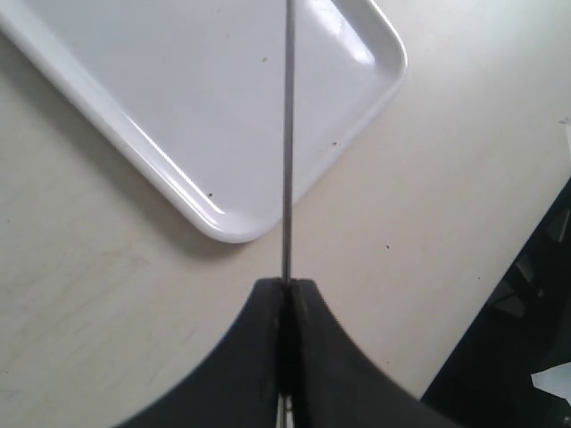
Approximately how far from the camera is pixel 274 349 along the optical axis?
0.082 meters

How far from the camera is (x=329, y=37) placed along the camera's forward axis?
298 mm

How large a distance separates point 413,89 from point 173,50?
17.3 cm

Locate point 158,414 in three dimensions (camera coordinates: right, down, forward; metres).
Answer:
(-0.017, 0.030, 0.060)

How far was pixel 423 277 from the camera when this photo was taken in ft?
1.008

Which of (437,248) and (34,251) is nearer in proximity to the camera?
(34,251)

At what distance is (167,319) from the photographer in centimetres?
23.6

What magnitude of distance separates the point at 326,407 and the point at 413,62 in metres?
0.305

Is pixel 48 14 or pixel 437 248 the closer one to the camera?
pixel 48 14

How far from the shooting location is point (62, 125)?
22.6 cm

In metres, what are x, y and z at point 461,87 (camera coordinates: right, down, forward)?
(0.137, -0.082, 0.342)

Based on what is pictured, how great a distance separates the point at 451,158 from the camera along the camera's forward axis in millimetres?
330

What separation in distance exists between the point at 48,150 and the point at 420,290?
24.5 centimetres

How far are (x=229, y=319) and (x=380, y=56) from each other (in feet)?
0.672

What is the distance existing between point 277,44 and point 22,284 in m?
0.196

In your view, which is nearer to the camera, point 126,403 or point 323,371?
point 323,371

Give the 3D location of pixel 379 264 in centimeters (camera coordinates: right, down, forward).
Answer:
(6.4, 4.7, 29.4)

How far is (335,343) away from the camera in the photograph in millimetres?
84

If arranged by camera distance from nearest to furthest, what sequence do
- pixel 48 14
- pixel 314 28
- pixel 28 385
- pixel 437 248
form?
pixel 28 385 < pixel 48 14 < pixel 314 28 < pixel 437 248

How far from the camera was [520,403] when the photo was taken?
1.077 feet

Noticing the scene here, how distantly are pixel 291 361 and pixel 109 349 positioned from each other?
15.8cm

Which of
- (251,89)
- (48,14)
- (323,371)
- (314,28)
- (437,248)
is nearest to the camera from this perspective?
(323,371)

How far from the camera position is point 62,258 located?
22.0 centimetres
